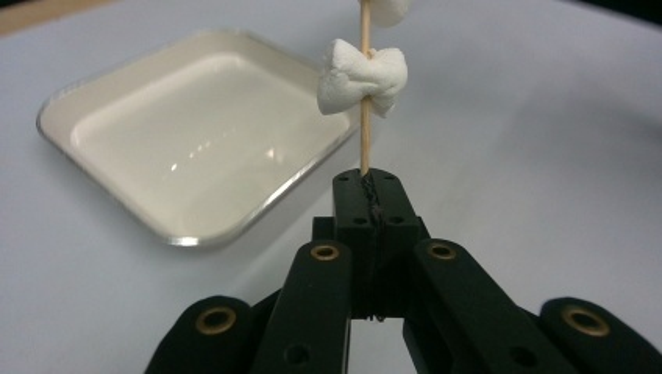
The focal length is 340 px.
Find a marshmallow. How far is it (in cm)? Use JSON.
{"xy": [356, 77], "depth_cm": 10.7}
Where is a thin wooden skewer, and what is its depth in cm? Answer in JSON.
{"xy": [366, 103], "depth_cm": 12.2}
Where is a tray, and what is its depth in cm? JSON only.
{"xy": [195, 131], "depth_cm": 21.2}
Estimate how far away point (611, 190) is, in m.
0.21
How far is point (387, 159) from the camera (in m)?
0.21
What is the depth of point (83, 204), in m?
0.17
